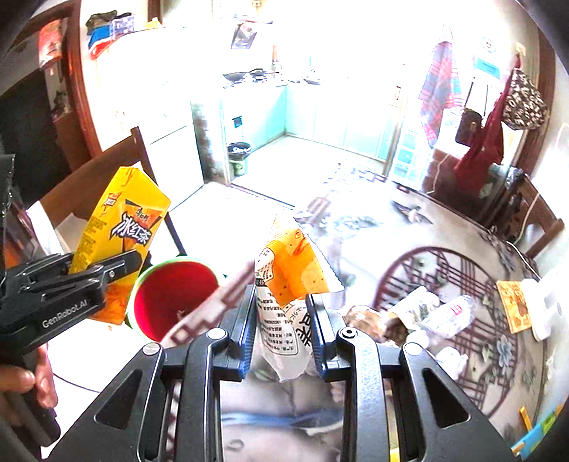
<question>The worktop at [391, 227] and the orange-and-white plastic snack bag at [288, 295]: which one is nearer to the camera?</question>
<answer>The orange-and-white plastic snack bag is the nearer one.</answer>
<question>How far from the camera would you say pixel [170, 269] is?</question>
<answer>Around 1.7ft.</answer>
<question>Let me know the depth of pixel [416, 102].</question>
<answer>Looks like 2.4ft.</answer>
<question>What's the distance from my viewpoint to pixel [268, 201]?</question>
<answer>I'd estimate 5.7ft.</answer>
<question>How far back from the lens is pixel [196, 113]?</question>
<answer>The depth is 5.2ft.</answer>
